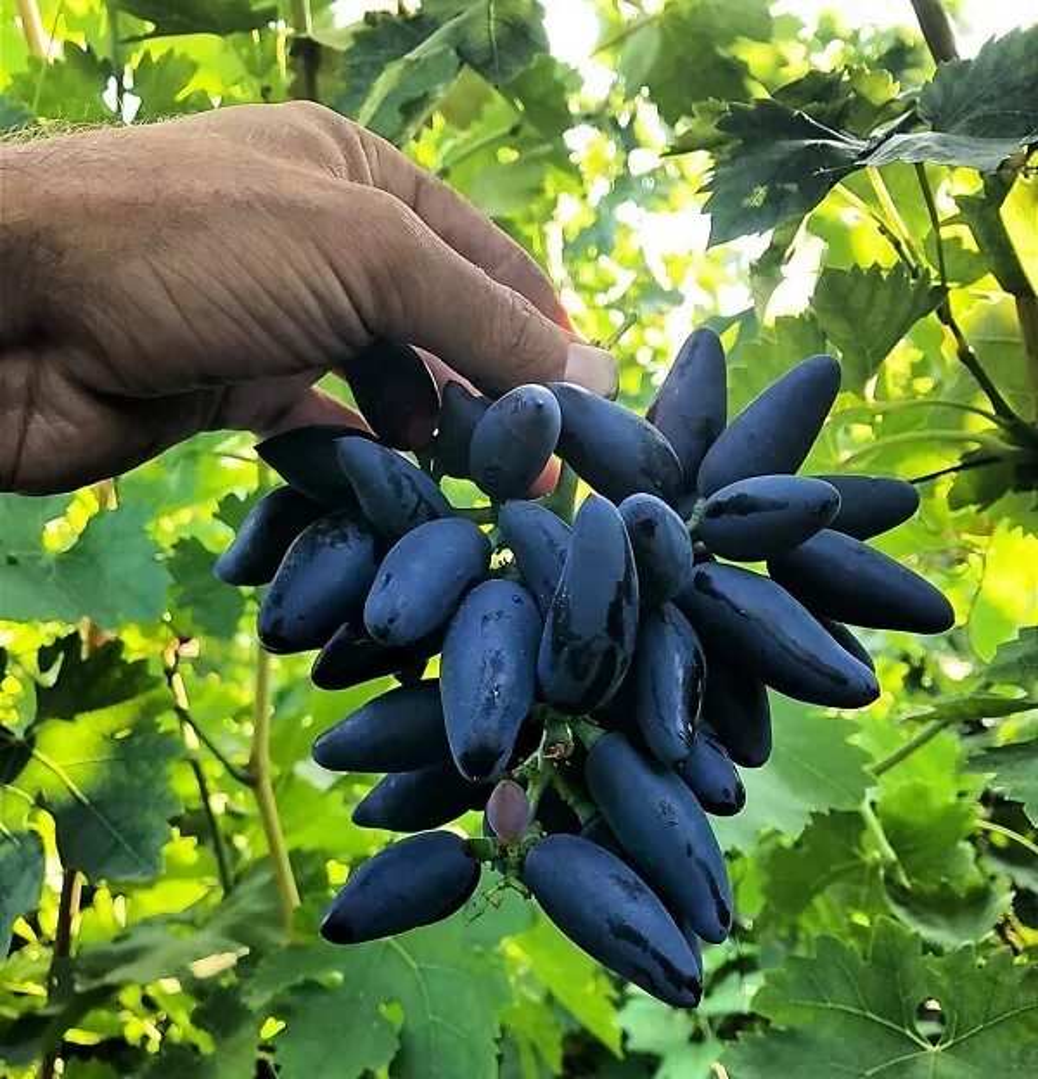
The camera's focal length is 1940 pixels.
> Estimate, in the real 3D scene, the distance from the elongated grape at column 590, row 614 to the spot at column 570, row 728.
I'd say 3.9 cm.
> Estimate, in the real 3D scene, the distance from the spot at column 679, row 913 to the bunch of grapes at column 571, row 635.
I'd say 7.6 cm.
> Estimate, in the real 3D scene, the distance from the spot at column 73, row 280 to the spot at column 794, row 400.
I'd say 19.9 cm.
